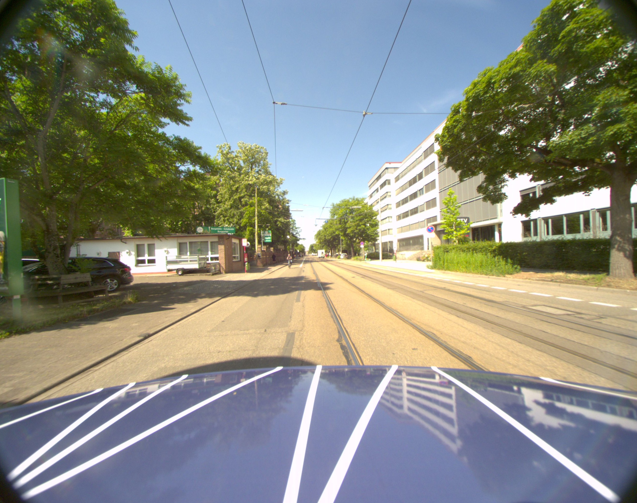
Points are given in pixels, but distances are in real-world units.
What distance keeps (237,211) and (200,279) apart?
25.7 meters

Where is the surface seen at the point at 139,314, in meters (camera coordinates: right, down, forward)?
(-5.40, 1.81, 6.69)

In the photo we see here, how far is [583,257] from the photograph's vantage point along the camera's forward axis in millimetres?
11400

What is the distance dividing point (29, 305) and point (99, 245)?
14216 millimetres

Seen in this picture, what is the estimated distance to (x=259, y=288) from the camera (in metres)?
11.5

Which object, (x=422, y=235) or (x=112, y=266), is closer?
(x=112, y=266)

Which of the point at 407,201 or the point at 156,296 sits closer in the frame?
the point at 156,296

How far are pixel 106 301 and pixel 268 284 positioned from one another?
689 cm

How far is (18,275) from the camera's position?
5.04m

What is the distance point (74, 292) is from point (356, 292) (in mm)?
9840

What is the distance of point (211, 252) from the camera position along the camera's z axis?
63.8 feet

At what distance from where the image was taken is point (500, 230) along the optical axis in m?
29.4

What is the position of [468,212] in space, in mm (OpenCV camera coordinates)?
(19728, -5447, 29589)

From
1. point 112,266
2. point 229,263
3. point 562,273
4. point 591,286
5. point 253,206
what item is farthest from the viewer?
point 253,206

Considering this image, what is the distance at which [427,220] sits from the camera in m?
40.8

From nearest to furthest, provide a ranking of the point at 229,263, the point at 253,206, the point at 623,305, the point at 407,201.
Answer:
the point at 623,305, the point at 229,263, the point at 253,206, the point at 407,201

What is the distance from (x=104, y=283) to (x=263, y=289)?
6.93 m

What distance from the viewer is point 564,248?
40.2ft

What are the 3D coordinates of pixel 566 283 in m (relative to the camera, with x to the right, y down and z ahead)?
(9.49, 1.12, 8.61)

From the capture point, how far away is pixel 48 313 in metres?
6.44

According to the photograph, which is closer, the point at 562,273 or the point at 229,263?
the point at 562,273

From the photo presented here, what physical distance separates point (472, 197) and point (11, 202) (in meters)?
36.2

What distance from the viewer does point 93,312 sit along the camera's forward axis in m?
6.62
